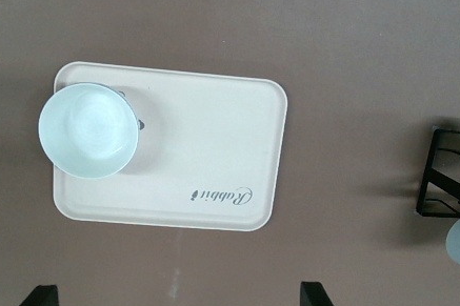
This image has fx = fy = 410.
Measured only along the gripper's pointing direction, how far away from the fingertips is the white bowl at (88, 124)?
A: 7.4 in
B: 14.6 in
B

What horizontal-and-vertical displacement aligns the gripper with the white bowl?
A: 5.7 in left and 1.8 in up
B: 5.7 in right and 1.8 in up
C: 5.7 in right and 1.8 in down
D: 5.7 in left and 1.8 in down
A

